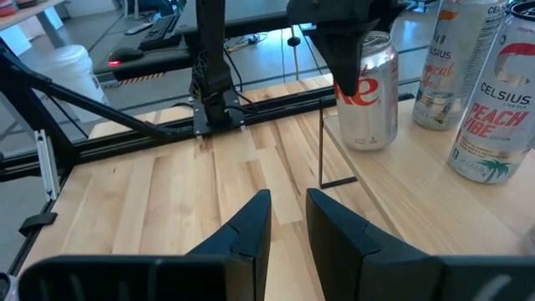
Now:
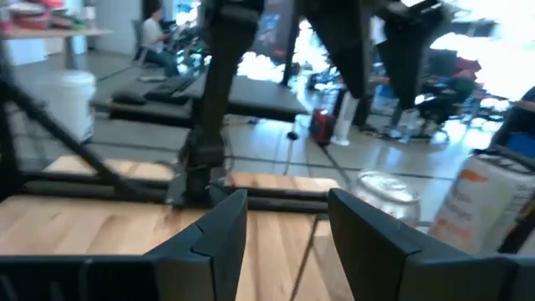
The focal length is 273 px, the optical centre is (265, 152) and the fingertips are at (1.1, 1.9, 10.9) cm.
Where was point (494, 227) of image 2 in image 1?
[473, 56]
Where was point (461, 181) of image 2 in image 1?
[438, 24]
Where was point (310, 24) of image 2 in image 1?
out of view
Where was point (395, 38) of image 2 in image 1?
out of view
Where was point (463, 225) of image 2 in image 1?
[446, 64]
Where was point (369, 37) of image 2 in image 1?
out of view
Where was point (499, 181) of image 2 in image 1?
[471, 10]
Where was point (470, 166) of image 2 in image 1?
[444, 6]
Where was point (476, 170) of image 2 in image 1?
[449, 8]
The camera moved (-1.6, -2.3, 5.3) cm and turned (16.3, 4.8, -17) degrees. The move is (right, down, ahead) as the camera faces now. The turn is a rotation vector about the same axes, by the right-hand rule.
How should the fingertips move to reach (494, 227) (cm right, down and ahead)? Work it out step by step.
Same point in image 1: (473, 56)
Lens distortion: small
Without the rotation = (473, 56) rotated by (-16.3, -4.8, 17) degrees = (441, 195)
Shift in x = 441 − 494 = -53 px
Pixels from centre = 441 − 265 = 176 px
Depth = (focal length × move right − pixels from centre × move ahead) ÷ shift = (273 × (-1.6) − 176 × 5.3) ÷ (-53) = (-436.8 − 932.8) ÷ (-53) = -1369.6 ÷ (-53) = 25.8 cm
Right of the camera ≈ 21.9 cm
Down from the camera ≈ 7.1 cm
From the fingertips = (right, down, depth) − fingertips = (21.9, 7.1, 25.8) − (1.1, 1.9, 10.9) = (20.8, 5.2, 14.9) cm
Would the fingertips close on that exact spot? no
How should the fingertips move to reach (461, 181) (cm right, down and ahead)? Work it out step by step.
Same point in image 1: (438, 24)
Lens distortion: small
Without the rotation = (438, 24) rotated by (-16.3, -4.8, 17) degrees = (414, 158)
Shift in x = 414 − 461 = -47 px
Pixels from centre = 414 − 265 = 149 px
Depth = (focal length × move right − pixels from centre × move ahead) ÷ shift = (273 × (-1.6) − 149 × 5.3) ÷ (-47) = (-436.8 − 789.7) ÷ (-47) = -1226.5 ÷ (-47) = 26.1 cm
Right of the camera ≈ 18.9 cm
Down from the camera ≈ 2.8 cm
From the fingertips = (right, down, depth) − fingertips = (18.9, 2.8, 26.1) − (1.1, 1.9, 10.9) = (17.8, 0.9, 15.2) cm
Would the fingertips close on that exact spot? no
